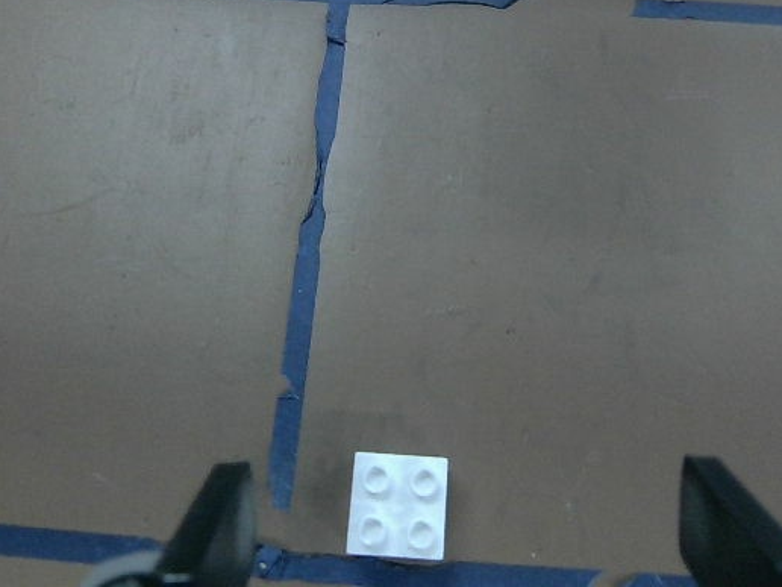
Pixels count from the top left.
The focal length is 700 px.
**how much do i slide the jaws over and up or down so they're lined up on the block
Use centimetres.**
2 cm to the left and 4 cm down

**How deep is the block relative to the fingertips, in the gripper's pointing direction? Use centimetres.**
7 cm

